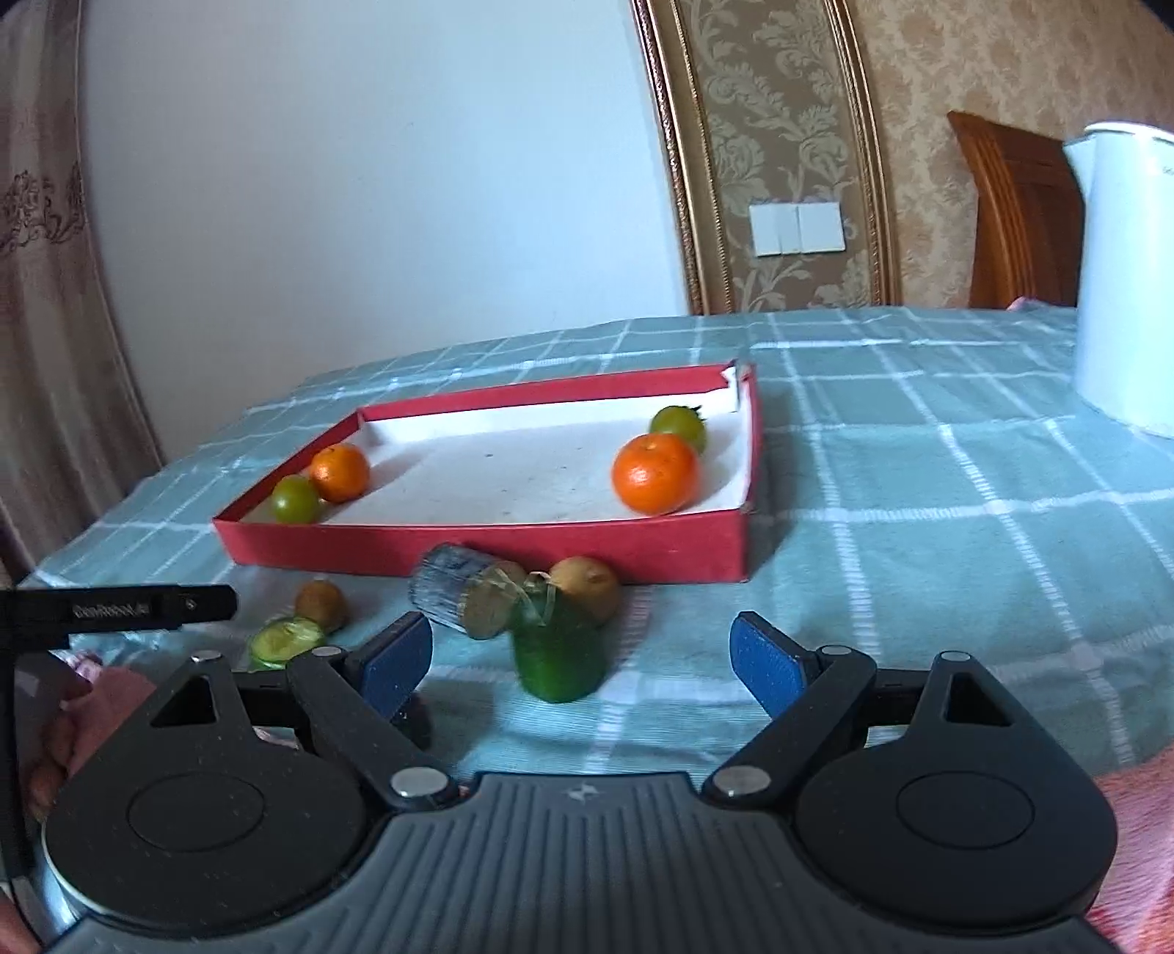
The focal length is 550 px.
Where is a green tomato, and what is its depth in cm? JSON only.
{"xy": [295, 501], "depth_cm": 31.7}
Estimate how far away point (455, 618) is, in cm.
20.3
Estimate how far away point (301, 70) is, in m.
0.722
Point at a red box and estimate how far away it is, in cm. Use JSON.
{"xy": [430, 448], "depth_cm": 41.1}
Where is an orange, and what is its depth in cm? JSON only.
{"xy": [654, 472], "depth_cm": 25.7}
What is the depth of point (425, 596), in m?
0.209
